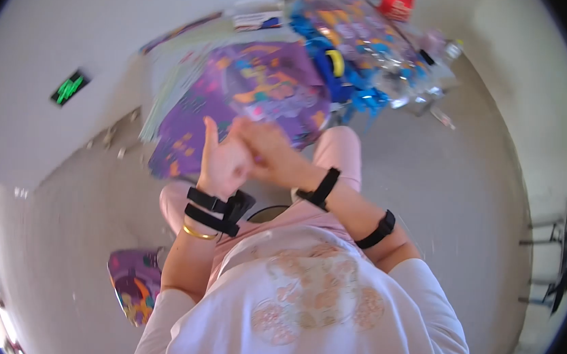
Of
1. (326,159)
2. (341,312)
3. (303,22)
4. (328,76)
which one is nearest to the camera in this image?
(341,312)

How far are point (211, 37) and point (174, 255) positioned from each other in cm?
93.8

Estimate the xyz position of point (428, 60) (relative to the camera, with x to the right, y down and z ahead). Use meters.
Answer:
(0.804, -0.640, 0.806)

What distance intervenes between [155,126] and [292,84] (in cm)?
54.6

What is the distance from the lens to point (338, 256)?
0.228m

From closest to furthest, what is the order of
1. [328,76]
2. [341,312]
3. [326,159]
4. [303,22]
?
[341,312] → [326,159] → [328,76] → [303,22]

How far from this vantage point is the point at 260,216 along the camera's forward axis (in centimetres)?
64.5

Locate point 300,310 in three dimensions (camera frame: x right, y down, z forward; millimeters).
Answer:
(19, 134, 179)

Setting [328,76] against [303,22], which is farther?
[303,22]

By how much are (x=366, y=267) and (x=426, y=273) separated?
0.398 feet

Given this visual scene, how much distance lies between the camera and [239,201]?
0.359 m

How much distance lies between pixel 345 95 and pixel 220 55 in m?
0.510

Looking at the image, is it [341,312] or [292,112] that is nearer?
[341,312]

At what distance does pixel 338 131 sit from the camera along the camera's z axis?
2.006ft

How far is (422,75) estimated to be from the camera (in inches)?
26.50

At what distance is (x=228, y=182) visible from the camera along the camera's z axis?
13.32 inches

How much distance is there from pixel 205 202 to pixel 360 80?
27.68 inches

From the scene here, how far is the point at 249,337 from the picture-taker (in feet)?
0.482

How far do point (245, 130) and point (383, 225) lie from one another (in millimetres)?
288

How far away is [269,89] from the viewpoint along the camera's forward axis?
70.3cm

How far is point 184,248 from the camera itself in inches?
12.13

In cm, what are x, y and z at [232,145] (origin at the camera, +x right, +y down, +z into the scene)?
(-8.6, -5.3, 34.4)
